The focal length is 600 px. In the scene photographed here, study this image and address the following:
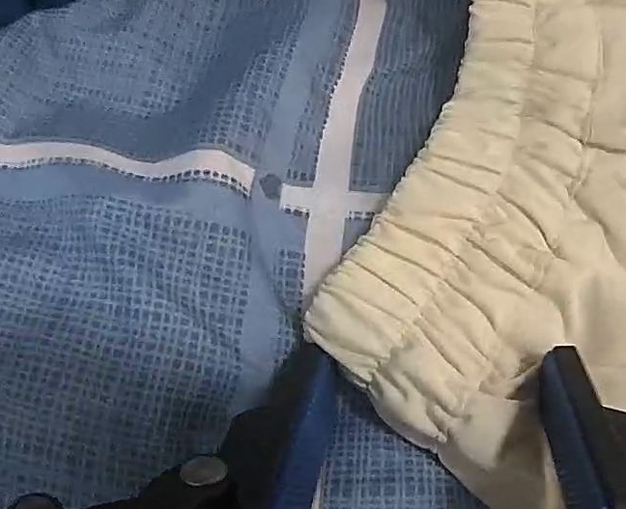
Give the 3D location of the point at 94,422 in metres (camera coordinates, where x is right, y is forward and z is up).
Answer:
(-0.041, 0.101, -0.030)

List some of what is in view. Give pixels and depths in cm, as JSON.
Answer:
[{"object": "elastic waistband", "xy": [472, 173], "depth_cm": 12.4}]

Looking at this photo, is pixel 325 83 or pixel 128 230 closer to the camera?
pixel 128 230

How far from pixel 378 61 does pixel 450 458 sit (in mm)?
97

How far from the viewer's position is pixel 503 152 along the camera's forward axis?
0.416 ft

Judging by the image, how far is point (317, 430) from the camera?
0.327ft

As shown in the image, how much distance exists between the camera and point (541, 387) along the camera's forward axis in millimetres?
105

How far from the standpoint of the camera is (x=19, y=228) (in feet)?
0.382

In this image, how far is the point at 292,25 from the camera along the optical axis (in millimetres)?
149

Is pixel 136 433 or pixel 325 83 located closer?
pixel 136 433

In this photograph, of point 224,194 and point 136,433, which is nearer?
point 136,433

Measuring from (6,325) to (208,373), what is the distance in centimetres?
4.2

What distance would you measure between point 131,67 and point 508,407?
0.116 metres

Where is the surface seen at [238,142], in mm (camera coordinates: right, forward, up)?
(-17, 130, 24)

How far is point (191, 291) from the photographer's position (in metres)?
0.113

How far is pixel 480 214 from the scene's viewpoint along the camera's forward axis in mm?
121

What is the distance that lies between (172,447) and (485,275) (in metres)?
0.069

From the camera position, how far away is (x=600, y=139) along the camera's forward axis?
131 millimetres
